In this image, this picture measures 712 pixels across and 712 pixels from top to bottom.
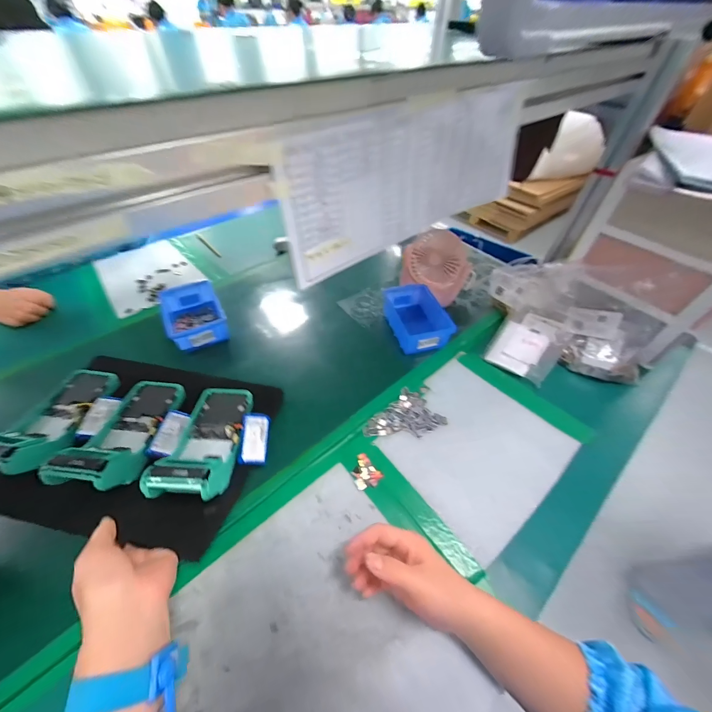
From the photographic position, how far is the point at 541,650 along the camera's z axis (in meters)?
0.279

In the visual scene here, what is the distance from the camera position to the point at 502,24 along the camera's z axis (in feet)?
0.489

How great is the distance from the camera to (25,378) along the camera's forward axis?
0.561m

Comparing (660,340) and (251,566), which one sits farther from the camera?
(660,340)

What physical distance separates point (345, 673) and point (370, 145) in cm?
49.0

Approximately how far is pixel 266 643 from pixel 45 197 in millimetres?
411

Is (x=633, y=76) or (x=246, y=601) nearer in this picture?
(x=246, y=601)

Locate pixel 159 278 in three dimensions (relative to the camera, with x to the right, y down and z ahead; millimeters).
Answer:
(-474, -187, 730)

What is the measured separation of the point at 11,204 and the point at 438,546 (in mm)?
465

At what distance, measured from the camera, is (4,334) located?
614 millimetres

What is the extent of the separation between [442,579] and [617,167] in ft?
2.269

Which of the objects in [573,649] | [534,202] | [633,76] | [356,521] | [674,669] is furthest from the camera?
[534,202]

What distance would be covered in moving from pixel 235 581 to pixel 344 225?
39.4cm

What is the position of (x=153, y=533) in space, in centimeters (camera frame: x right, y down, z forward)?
(-23.3, 20.4, 34.8)

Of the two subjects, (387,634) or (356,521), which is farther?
(356,521)

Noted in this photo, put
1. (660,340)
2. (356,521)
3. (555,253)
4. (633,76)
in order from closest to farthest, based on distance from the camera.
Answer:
(356,521), (633,76), (660,340), (555,253)

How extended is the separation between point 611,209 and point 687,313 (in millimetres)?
311

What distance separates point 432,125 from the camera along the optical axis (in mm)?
260

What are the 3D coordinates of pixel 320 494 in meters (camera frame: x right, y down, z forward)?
(-0.049, 0.190, 0.414)

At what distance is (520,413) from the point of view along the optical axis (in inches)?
19.97

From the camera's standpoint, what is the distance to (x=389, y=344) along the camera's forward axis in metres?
0.584

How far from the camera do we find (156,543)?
336 millimetres

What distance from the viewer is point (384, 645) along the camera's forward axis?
0.318 m
